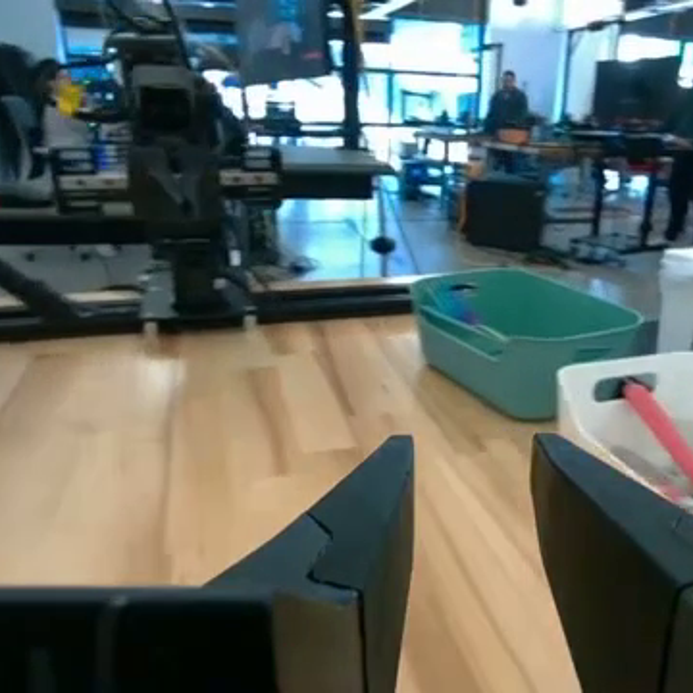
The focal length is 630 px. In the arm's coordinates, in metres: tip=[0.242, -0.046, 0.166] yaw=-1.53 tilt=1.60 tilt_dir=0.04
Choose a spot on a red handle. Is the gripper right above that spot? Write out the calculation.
Red handle: pixel (638, 393)
Spot straight below the gripper: below the picture
Offset right in the picture ≈ 0.148 m
Offset up in the picture ≈ 0.309 m
Picture right, in the arm's axes = (cos(yaw), sin(yaw)) = (cos(-1.53), sin(-1.53)) = (0.041, -0.999)
Picture up, in the arm's axes = (-sin(yaw), cos(yaw)) = (0.999, 0.041)
Move = offset right * picture right + offset up * picture up = 0.148 * (0.041, -0.999) + 0.309 * (0.999, 0.041) = (0.315, -0.135) m
Target = tip + move = (0.242, -0.046) + (0.315, -0.135) = (0.557, -0.181) m
Distance to move = sqrt(0.315^2 + (-0.135)^2) = 0.343 m
Lined up (within 0.02 m)? 0.343 >= 0.02, so no
